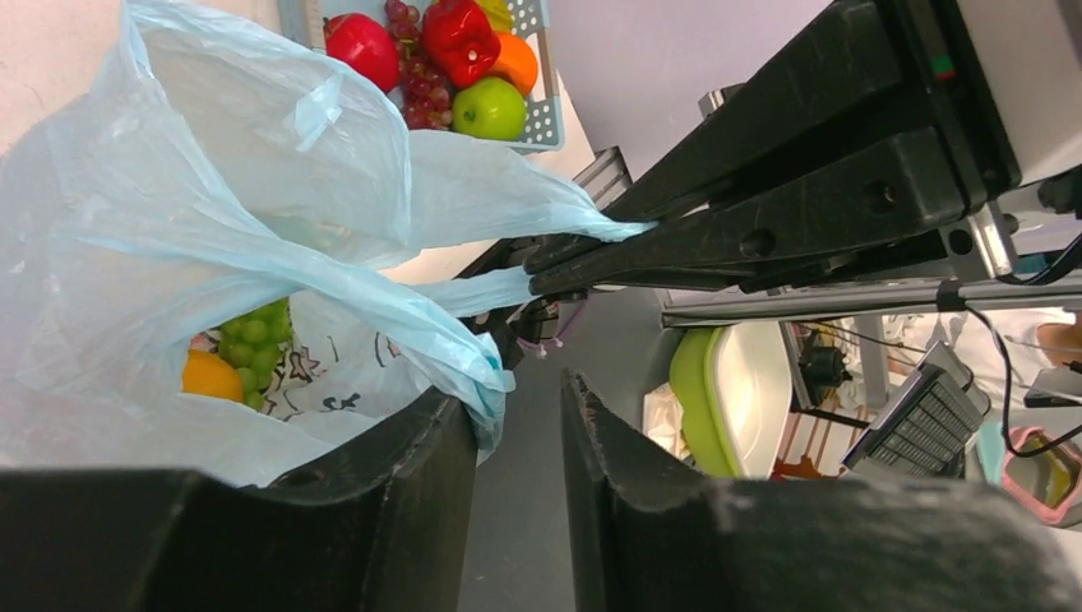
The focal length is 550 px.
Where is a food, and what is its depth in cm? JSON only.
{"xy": [490, 105], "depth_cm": 58.5}
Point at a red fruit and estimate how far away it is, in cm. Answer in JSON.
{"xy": [359, 38], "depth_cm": 48.1}
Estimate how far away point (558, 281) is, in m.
0.190
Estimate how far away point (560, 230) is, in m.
0.174
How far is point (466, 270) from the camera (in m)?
0.623
